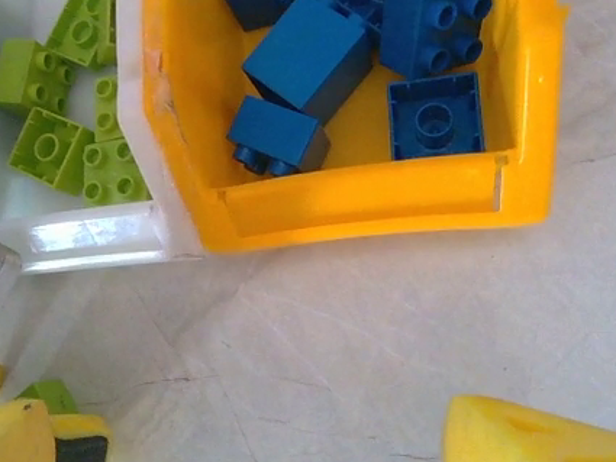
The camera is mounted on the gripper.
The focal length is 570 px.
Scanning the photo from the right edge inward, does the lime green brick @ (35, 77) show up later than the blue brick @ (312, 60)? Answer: yes
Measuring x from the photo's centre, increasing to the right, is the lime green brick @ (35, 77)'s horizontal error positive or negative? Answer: negative
